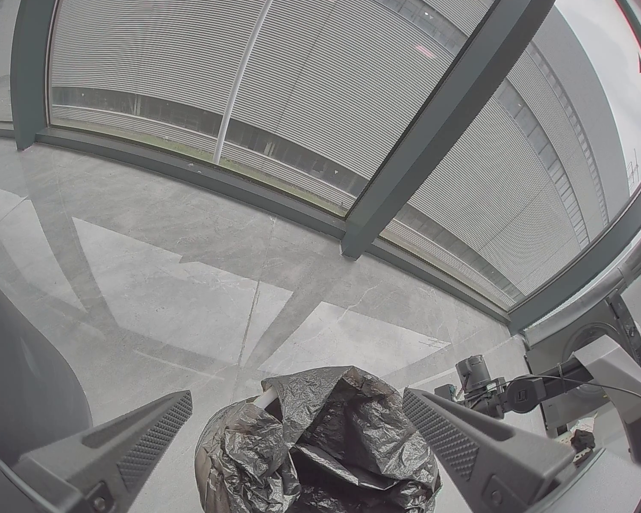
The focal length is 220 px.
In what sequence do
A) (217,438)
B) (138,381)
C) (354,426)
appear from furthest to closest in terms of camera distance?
1. (138,381)
2. (354,426)
3. (217,438)

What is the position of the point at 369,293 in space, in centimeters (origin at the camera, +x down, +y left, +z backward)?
(12.3, -16.6, -74.1)

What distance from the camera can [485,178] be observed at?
2.442 ft

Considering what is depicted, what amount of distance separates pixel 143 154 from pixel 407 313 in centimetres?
110.3

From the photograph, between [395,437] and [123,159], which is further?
[123,159]

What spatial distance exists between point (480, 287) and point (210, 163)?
152.0 centimetres

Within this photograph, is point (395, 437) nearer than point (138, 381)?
Yes

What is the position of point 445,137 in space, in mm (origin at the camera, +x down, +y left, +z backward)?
(-324, -337, -527)

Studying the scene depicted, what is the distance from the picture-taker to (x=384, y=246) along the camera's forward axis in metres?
0.92

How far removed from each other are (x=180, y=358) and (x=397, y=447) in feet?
1.25

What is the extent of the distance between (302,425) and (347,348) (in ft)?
1.34

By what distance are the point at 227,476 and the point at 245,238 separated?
589mm

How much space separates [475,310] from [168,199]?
158.6 cm

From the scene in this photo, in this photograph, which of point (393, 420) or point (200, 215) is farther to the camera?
point (200, 215)

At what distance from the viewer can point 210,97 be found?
570 millimetres

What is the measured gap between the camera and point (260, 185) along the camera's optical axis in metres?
0.78

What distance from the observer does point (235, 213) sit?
0.68 m

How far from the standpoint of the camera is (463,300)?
1142 mm

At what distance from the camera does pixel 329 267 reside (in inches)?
28.69

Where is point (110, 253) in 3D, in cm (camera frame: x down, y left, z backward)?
(-2.1, 48.3, -37.9)

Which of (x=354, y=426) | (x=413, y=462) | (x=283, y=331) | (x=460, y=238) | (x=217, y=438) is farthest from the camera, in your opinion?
(x=460, y=238)

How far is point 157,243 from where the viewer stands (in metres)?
0.47

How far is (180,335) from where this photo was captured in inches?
14.21
